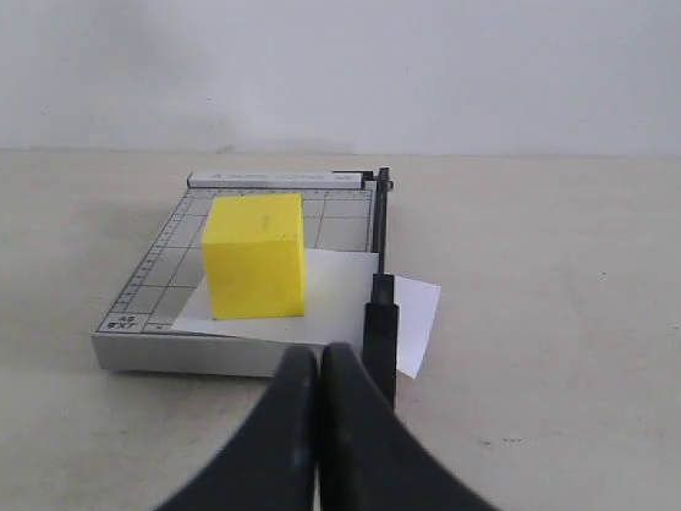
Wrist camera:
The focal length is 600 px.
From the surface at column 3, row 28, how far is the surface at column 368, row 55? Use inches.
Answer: 15.9
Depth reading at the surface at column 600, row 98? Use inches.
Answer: 24.6
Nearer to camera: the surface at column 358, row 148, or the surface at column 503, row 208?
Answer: surface at column 503, row 208
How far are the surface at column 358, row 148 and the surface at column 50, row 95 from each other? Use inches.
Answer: 14.3
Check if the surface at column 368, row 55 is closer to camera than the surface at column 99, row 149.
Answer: Yes
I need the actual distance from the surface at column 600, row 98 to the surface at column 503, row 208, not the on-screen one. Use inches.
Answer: 6.6
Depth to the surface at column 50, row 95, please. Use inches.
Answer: 27.1
